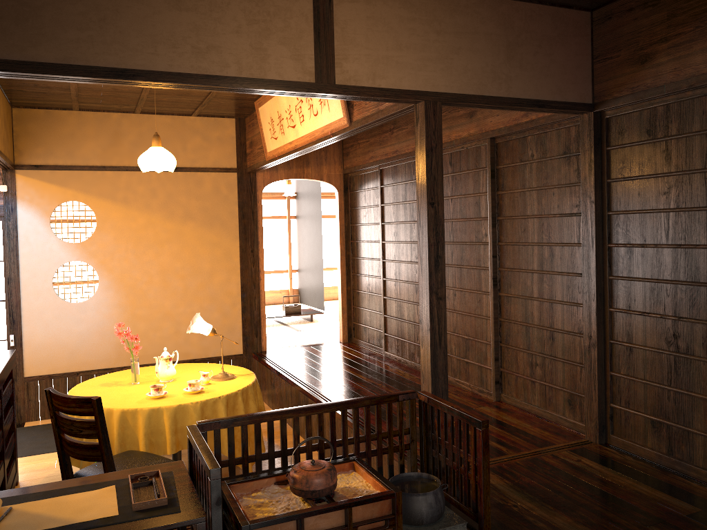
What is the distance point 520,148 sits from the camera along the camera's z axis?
438 cm

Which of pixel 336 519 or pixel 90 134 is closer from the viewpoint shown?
pixel 336 519

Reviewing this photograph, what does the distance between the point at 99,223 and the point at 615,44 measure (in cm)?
495

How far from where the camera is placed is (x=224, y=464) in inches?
109

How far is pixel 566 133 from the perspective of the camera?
156 inches

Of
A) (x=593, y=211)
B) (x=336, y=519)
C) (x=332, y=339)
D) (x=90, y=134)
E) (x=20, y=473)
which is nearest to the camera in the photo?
(x=336, y=519)

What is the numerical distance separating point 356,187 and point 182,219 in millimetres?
1972

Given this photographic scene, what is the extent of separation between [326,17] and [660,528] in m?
2.78

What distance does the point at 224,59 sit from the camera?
278 cm

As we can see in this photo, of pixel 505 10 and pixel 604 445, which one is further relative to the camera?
pixel 604 445

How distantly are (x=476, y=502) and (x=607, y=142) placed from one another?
7.23 ft

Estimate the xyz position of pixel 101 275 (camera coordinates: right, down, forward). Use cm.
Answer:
(-254, 29, 619)

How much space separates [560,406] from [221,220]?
13.3 ft

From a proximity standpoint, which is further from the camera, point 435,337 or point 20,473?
point 20,473

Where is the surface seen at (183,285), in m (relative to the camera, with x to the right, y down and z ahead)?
(-1.81, 0.40, 6.51)

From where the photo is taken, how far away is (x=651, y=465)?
11.0 ft

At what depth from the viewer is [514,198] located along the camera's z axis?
446 cm

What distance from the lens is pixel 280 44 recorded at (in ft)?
9.46

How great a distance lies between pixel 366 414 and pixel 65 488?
136 cm

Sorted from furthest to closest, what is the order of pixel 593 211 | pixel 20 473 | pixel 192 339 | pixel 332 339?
1. pixel 332 339
2. pixel 192 339
3. pixel 20 473
4. pixel 593 211

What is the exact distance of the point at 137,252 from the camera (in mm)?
6315

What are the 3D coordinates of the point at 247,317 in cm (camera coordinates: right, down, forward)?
(-117, 78, 678)

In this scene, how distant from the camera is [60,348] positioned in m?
6.04
